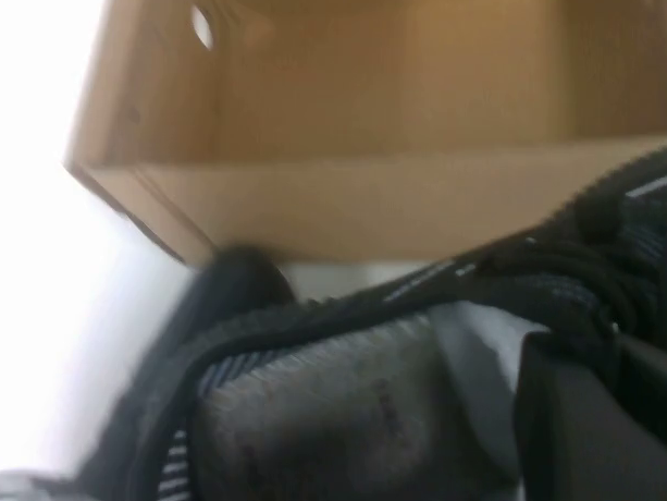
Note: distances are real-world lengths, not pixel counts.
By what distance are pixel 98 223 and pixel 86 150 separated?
0.110 m

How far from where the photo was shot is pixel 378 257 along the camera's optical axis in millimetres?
409

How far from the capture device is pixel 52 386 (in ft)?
1.416

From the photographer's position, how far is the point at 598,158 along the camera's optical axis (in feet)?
0.914

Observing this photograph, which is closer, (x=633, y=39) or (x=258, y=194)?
(x=258, y=194)

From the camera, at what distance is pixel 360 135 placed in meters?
0.458

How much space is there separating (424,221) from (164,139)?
195mm

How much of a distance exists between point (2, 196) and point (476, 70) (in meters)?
0.358

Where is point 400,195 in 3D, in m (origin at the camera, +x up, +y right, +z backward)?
(0.028, 0.034, -0.331)

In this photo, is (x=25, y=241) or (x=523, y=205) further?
(x=25, y=241)

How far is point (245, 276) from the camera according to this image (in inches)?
16.21

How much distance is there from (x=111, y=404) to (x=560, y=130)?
336mm

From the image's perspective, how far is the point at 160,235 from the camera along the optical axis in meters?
0.416

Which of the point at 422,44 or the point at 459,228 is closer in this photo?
the point at 459,228

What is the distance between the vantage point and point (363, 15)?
0.500 m

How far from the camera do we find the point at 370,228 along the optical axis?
370 mm

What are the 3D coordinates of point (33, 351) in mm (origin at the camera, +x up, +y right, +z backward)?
(-68, -202, -440)

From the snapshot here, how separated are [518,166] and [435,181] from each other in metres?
0.039

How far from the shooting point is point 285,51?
504 millimetres

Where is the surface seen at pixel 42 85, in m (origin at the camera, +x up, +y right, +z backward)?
(0.136, -0.240, -0.543)

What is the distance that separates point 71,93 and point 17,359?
22.0 cm
